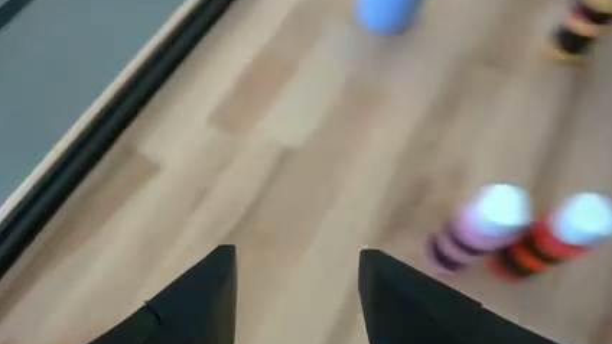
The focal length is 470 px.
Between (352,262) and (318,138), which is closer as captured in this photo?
(352,262)

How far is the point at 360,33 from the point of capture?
1.517 ft

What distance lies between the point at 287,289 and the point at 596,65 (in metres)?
0.364

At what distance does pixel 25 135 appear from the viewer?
4.248ft

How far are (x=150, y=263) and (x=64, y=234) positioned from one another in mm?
73

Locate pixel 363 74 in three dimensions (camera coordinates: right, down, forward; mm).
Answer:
(51, -89, 441)

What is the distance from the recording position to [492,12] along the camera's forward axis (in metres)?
0.491

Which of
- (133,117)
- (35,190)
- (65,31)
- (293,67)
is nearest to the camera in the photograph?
(35,190)

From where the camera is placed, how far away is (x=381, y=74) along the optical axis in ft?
1.453

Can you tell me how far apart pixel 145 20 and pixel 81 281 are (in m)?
1.384

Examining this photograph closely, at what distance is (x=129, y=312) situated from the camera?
0.324 metres

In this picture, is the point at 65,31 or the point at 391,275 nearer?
the point at 391,275

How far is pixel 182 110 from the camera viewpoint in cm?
40.5

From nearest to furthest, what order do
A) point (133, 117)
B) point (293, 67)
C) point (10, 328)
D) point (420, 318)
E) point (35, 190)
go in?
point (420, 318) → point (10, 328) → point (35, 190) → point (133, 117) → point (293, 67)

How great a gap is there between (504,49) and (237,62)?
0.837 feet

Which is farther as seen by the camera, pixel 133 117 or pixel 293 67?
pixel 293 67

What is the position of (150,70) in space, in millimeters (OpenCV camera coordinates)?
(-137, -90, 403)

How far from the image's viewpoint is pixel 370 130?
1.359 feet

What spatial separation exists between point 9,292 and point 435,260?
31.5 centimetres

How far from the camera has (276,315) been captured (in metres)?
0.335

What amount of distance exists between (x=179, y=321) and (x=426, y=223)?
1.092 feet

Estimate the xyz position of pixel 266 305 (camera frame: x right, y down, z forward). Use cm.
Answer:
(-2.9, 9.7, 33.8)

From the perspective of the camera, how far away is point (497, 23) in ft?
1.589
